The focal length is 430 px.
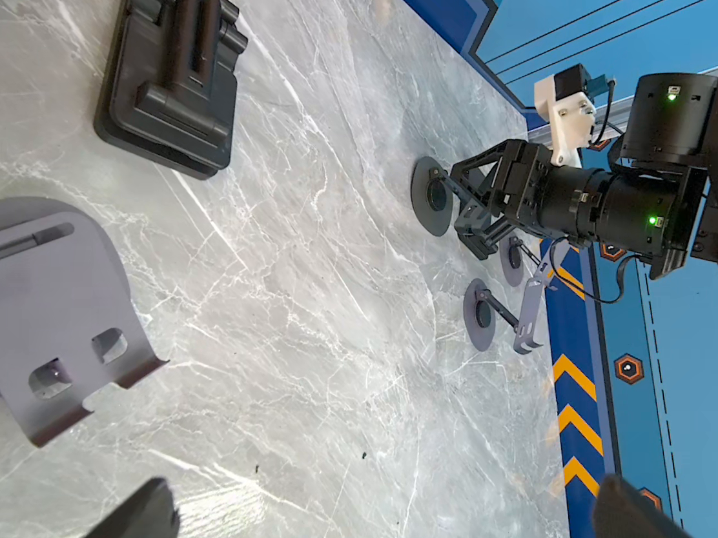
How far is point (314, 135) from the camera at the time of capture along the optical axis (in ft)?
1.205

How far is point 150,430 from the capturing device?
0.811 ft

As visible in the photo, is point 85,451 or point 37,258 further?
point 85,451

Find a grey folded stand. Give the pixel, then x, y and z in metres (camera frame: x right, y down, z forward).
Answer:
(30, 315), at (-0.141, 0.018, 0.198)

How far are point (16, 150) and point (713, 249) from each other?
413mm

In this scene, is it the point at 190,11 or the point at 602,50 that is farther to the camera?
the point at 602,50

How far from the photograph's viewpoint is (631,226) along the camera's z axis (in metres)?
0.321

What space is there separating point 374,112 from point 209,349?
27.4 centimetres

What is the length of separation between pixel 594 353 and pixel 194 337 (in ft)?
2.324

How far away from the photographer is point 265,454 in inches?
11.74

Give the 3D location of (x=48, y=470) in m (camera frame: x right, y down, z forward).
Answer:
(-0.143, 0.087, 0.214)

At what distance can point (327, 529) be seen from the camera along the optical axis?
0.329 meters

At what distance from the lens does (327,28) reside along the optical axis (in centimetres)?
39.6

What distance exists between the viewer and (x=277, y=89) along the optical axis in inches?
13.49

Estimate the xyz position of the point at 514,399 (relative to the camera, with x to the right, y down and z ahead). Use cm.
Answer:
(22.0, 17.1, 60.2)

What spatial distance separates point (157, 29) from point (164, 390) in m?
0.194

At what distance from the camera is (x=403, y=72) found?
488 millimetres

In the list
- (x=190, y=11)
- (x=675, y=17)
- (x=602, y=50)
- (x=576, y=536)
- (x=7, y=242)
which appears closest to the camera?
(x=7, y=242)
